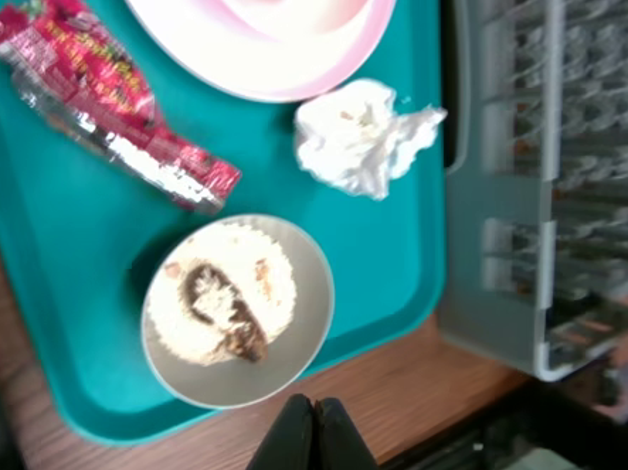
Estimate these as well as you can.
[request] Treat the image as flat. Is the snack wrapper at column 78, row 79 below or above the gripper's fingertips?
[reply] Above
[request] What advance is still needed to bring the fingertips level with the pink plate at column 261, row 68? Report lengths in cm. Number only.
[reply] 22.6
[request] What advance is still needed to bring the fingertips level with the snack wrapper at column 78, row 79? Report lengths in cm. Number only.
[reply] 16.3
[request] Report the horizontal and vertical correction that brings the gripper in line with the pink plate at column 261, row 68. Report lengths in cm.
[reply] left by 3.2, then up by 5.0
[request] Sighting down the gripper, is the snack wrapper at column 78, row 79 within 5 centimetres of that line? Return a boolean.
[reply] False
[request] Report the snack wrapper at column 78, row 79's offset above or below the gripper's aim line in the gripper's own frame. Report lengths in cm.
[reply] up by 5.0
